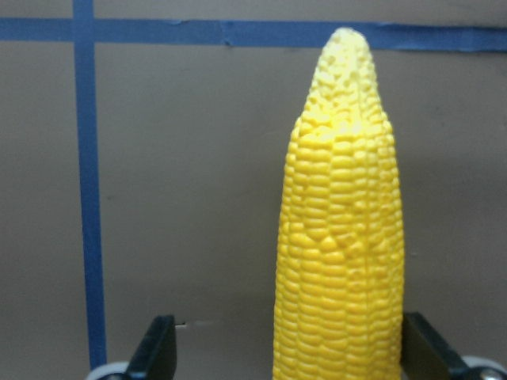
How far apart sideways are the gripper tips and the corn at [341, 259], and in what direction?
Right 1.6 centimeters.
